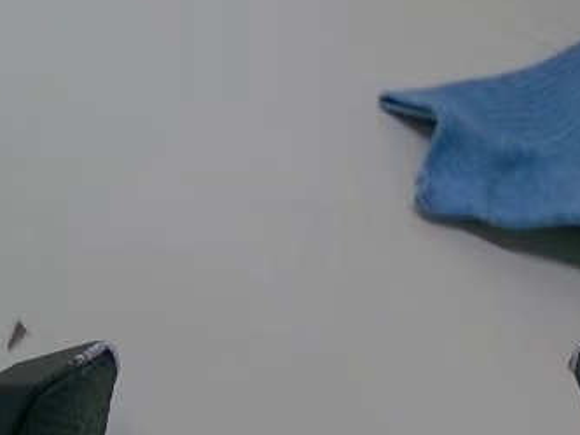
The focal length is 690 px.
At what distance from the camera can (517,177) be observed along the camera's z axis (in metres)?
0.190

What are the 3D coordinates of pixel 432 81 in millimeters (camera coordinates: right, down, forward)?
(48, -45, 235)

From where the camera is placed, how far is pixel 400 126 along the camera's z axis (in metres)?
0.211

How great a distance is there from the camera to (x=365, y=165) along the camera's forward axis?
0.634 ft

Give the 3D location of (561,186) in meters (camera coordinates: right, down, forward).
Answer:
(0.072, -0.008, 0.183)

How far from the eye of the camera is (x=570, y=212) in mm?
174

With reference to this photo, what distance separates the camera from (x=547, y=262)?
0.175 meters

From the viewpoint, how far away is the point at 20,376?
78 mm

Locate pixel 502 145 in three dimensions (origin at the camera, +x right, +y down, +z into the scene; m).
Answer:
(0.061, -0.020, 0.200)

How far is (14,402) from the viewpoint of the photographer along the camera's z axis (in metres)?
0.071

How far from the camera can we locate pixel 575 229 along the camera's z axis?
0.617ft

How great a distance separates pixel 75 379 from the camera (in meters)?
0.083
